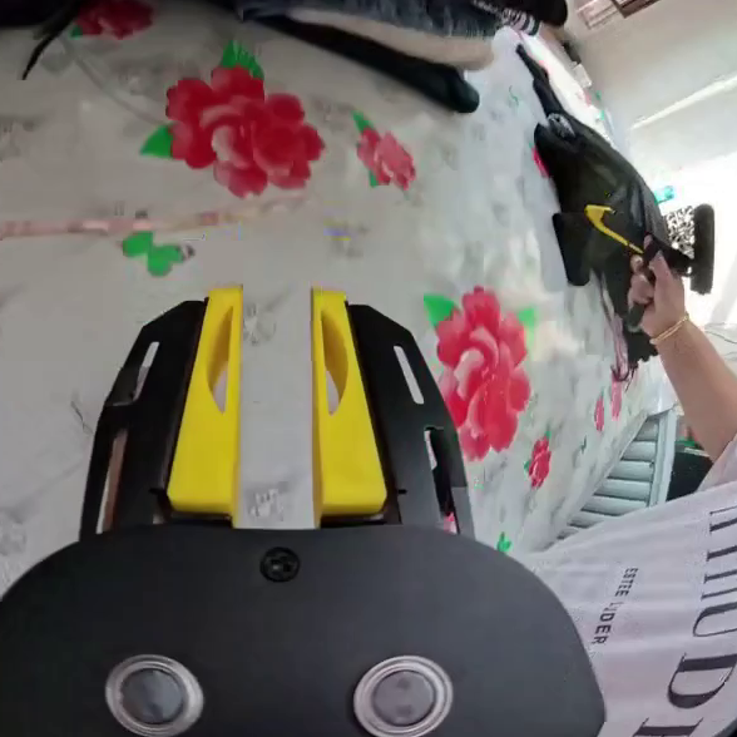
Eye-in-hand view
Prompt: Would the spot at (x=287, y=149) be more than 30 inches from the camera in this shot? Reply YES or NO.
Response: NO

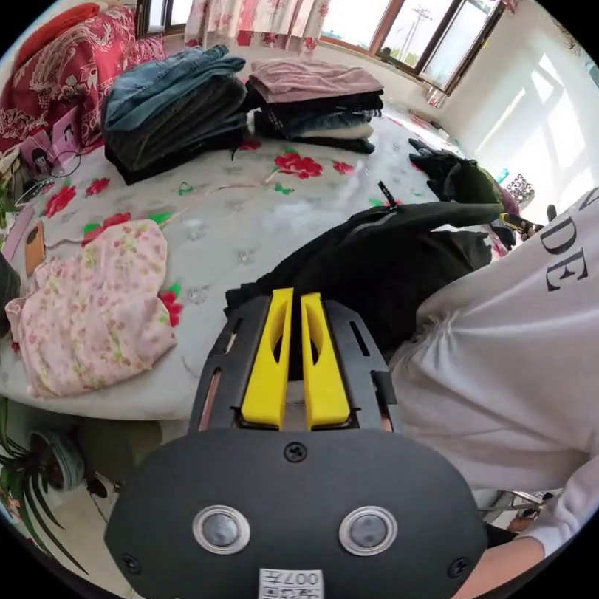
Prompt: Would the spot at (x=464, y=180) be more than 25 inches from the camera in this shot? Reply YES or NO.
Response: YES

